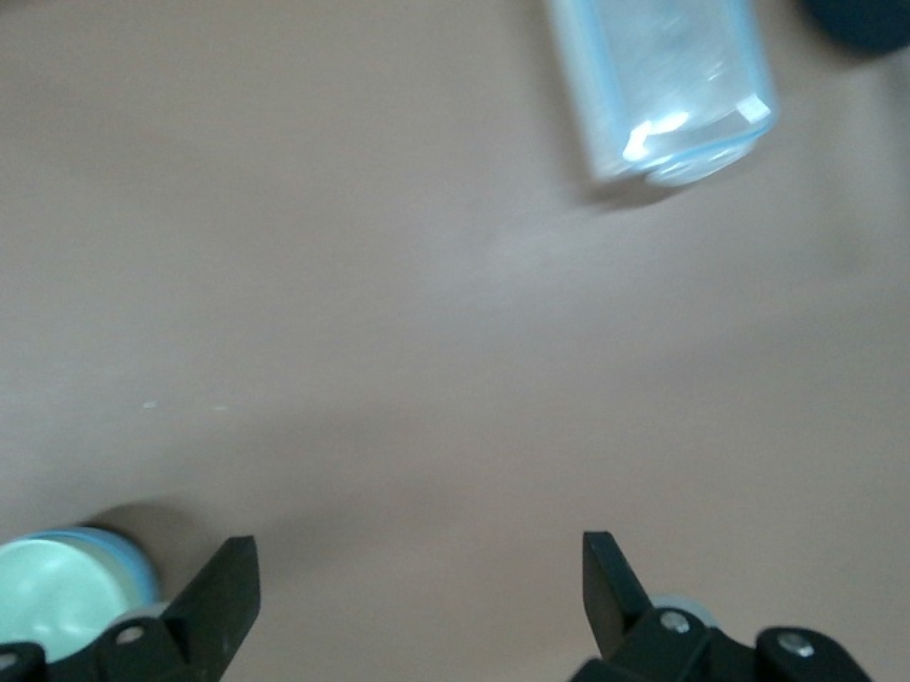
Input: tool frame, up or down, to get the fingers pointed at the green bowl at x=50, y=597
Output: Down.
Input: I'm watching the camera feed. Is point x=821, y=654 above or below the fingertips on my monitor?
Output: Below.
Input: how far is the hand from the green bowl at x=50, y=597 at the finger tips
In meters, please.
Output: 0.401 m.
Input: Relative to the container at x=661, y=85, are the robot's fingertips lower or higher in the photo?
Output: Lower.
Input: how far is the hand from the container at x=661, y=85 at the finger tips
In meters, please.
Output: 0.420 m.
